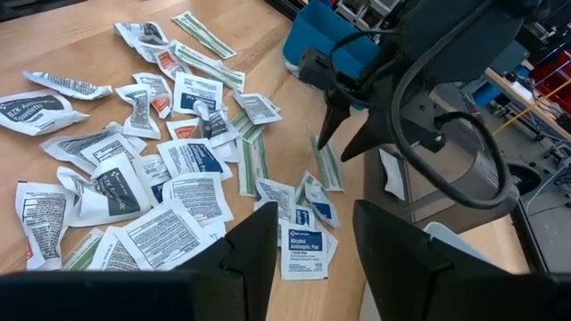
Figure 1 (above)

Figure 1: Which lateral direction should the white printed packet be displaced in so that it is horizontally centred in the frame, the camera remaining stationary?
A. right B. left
A. right
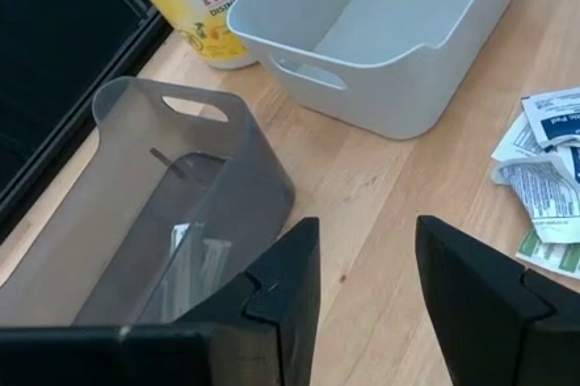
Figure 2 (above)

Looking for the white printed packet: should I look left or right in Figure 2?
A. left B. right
B. right
